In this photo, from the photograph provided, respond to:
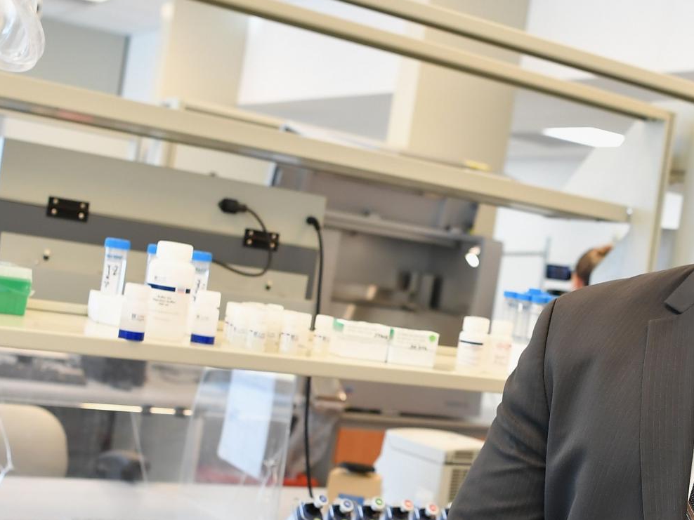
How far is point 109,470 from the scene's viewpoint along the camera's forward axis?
3039mm

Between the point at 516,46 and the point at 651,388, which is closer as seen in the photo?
the point at 651,388

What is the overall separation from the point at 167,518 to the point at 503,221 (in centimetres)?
855

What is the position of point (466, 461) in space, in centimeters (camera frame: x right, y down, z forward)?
(26, 45, 273)

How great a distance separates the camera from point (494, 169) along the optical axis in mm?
6900

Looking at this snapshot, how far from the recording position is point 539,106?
815 cm

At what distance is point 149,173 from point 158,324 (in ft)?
2.67

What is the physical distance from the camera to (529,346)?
57.2 inches

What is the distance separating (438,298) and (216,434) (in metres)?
3.17

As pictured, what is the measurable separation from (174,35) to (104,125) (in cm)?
697

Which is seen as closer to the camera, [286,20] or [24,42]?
[24,42]

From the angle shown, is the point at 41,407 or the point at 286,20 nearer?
the point at 286,20

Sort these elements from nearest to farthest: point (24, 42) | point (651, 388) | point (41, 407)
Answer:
point (651, 388) → point (24, 42) → point (41, 407)

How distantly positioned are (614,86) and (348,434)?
3135 millimetres

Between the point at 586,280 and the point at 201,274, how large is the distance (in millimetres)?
1400

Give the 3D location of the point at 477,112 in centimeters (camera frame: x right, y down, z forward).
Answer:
(71, -80, 679)

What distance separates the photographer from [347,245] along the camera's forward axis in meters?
5.80

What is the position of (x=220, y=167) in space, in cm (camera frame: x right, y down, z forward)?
(-76, -56, 795)

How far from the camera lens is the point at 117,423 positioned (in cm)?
302

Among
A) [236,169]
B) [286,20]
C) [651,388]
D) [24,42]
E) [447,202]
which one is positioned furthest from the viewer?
[236,169]

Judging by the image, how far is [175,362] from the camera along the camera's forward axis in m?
1.88

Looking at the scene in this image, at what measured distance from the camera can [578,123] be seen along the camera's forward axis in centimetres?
882

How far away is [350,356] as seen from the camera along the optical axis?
6.98ft
